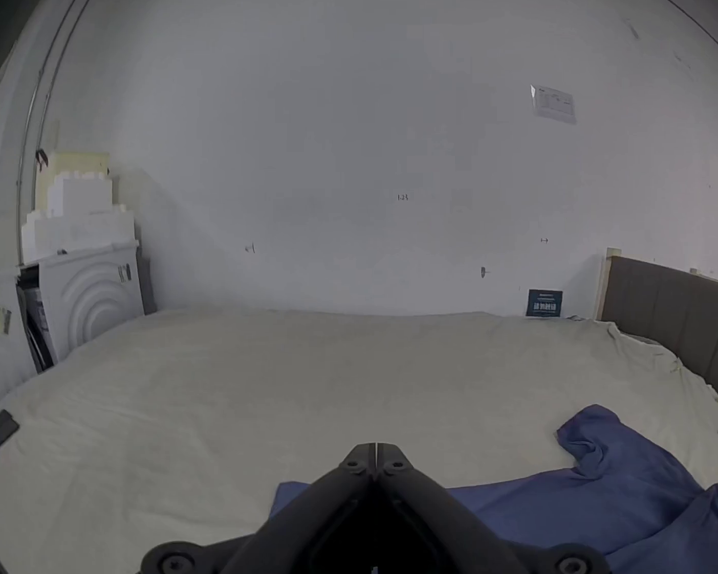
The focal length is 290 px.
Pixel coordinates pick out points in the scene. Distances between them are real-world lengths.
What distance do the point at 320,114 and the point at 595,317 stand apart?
1.495 m

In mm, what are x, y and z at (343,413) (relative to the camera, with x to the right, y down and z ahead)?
(-29, 223, 481)

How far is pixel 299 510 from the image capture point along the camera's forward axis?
6.0 centimetres

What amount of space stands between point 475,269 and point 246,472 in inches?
41.68

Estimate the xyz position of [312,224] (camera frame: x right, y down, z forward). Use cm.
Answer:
(-18.8, -25.6, 115.3)

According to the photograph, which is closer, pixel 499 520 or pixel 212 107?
pixel 499 520

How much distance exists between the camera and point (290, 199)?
1.143 m

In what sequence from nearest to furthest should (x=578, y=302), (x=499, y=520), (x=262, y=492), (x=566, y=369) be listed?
(x=499, y=520), (x=262, y=492), (x=566, y=369), (x=578, y=302)

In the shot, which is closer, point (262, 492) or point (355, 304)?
point (262, 492)

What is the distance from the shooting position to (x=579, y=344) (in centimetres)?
73.9

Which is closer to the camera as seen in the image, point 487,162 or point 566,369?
point 566,369

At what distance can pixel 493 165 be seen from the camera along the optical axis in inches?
40.45

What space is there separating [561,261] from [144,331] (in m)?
1.679

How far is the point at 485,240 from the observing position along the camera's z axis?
1088 mm

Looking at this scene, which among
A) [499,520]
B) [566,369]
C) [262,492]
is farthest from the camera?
[566,369]

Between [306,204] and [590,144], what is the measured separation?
51.07 inches

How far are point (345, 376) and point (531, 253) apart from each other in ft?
3.099

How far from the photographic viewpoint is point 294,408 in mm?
492

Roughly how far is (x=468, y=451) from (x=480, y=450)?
0.86 inches

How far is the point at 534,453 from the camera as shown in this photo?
1.142ft

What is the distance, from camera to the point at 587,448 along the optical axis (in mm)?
322

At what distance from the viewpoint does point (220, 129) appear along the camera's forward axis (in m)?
1.108

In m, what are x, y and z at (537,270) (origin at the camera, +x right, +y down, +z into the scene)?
(0.751, -0.089, 1.080)
